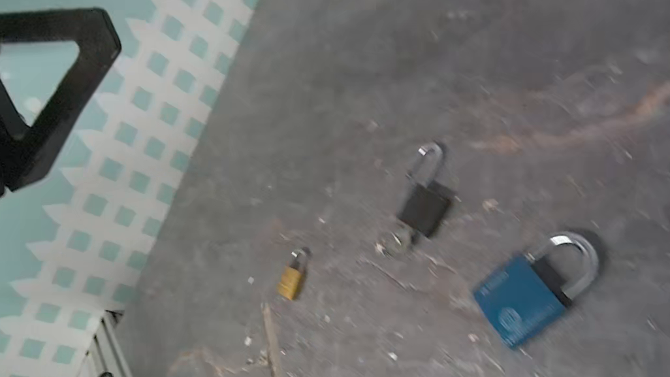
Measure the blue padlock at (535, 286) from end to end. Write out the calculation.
Actual size ≈ 6.4 cm
Opposite edges: (489, 321), (592, 246)
Apparent size = sqrt((592 - 489)^2 + (321 - 246)^2) = 127 px
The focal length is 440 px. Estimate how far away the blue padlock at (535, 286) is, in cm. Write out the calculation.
Distance = focal length * actual size / apparent size = 440 * 6.4 / 127 = 22.2 cm
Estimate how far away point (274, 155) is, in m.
0.505
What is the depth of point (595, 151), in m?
0.242
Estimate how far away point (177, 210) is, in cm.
67.2
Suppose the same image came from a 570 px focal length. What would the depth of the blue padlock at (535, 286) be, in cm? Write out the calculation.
Distance = focal length * actual size / apparent size = 570 * 6.4 / 127 = 28.7 cm
